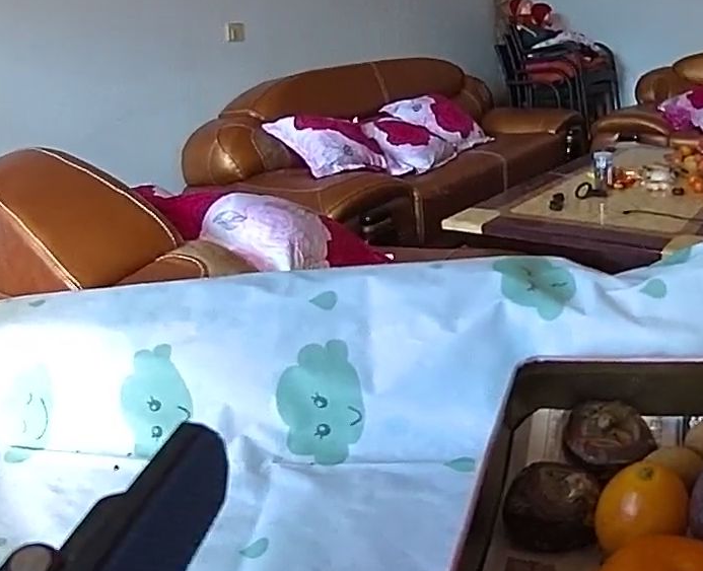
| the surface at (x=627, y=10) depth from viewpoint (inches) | 147.5 |
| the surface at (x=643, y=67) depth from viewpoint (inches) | 150.3 |
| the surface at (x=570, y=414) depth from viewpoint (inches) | 10.5 |
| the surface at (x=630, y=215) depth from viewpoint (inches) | 61.8 |
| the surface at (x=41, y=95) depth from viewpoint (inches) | 83.8 |
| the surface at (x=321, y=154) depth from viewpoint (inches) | 94.2 |
